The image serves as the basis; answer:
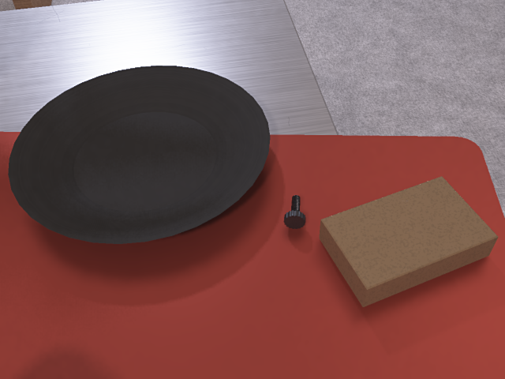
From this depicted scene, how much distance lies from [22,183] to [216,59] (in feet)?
0.710

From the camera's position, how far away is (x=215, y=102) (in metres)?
0.432

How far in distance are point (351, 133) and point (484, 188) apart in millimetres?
1284

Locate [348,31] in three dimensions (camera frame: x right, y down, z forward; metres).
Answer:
(0.366, -0.600, 2.029)

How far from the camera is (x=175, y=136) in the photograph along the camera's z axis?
41.9cm

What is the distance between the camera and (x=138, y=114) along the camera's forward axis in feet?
1.443

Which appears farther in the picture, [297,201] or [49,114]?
[49,114]

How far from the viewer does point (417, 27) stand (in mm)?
2035

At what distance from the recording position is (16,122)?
447mm

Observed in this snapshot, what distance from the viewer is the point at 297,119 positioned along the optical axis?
0.437 m

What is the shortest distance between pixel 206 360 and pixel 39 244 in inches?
5.65

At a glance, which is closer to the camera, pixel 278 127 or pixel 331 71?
pixel 278 127

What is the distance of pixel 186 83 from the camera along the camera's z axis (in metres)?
0.446

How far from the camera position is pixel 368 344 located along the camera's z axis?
301 millimetres

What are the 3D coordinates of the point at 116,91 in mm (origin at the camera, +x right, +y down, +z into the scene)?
(-114, -81, 445)

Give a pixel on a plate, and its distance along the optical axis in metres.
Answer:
(139, 154), 0.407 metres

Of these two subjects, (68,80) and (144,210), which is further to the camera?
(68,80)

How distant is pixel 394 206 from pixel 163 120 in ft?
0.654
